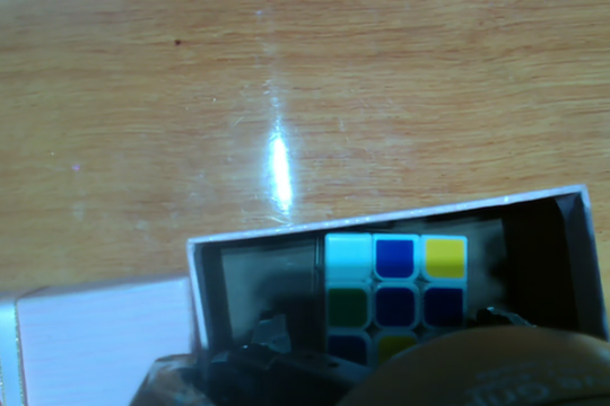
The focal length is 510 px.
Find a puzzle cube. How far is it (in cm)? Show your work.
Location: (398, 252)
Opposite edges: (374, 257), (419, 257)
Apparent size = 419 - 374 = 45 px
Physical size ≈ 1.7 cm
Distance = focal length · physical size / apparent size = 510 · 1.7 / 45 = 19.3 cm
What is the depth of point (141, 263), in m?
0.253
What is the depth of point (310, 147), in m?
0.257
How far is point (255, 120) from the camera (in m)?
0.257
